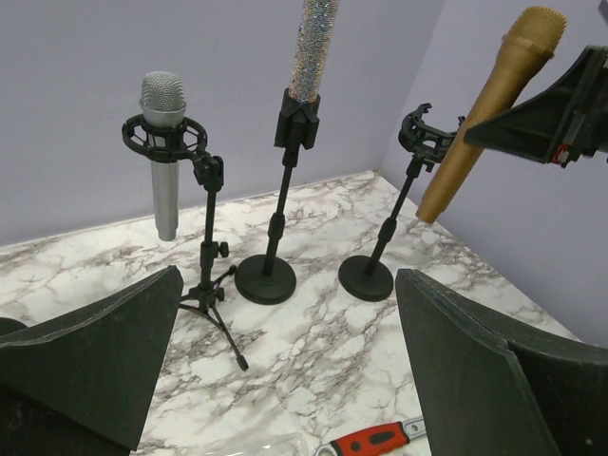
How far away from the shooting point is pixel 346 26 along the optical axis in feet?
2.379

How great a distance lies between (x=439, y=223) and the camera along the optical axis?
3.076 ft

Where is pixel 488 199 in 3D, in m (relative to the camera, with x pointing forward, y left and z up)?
(0.862, -0.425, 0.076)

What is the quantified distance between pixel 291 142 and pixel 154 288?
37.3 cm

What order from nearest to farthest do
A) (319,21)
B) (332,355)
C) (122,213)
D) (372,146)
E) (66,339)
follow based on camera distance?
(66,339)
(319,21)
(332,355)
(122,213)
(372,146)

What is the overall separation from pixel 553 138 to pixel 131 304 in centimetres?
36.9

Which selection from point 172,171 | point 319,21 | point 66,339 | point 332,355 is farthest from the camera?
point 332,355

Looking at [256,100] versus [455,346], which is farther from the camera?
[256,100]

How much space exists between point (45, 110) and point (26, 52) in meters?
0.079

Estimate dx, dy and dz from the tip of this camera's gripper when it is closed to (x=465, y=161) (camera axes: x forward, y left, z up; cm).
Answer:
(24.9, -17.8, 9.6)

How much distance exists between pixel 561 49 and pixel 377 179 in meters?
0.492

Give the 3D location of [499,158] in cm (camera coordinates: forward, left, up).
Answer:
(82.0, -42.8, 16.5)

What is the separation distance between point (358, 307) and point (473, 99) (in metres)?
0.545

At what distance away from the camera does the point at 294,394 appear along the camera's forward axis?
1.716 feet

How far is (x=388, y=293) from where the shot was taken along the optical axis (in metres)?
0.700

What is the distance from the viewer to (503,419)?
7.2 cm

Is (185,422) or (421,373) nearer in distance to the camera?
(421,373)

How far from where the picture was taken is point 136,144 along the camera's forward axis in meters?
0.407

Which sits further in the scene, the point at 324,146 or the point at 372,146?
the point at 372,146

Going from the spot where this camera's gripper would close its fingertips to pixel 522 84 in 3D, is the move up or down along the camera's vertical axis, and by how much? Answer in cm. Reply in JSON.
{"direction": "up", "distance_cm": 16.2}

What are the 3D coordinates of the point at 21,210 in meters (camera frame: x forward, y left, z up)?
(0.596, 0.462, 0.036)

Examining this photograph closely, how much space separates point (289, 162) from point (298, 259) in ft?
0.870

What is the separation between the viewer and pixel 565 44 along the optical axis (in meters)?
0.679

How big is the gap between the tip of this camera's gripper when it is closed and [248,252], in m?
0.579

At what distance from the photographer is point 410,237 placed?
86.8cm

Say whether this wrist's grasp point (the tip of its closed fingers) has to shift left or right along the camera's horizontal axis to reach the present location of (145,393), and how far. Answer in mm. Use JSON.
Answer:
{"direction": "left", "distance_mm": 44}

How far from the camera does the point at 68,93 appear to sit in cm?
53.1
